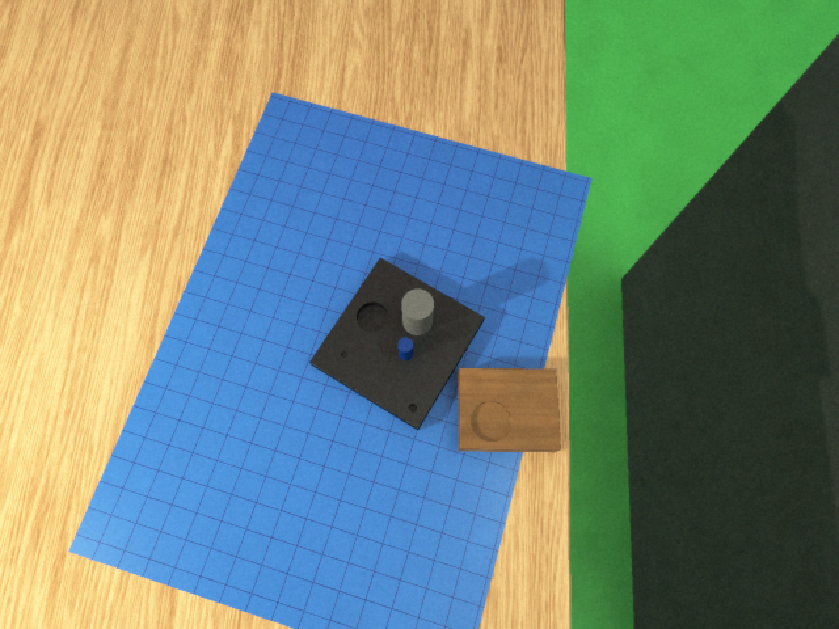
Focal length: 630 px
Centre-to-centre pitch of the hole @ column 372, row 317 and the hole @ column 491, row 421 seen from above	140 mm
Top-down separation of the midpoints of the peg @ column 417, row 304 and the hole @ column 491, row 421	110 mm
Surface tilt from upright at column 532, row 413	90 deg
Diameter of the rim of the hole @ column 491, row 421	34 mm
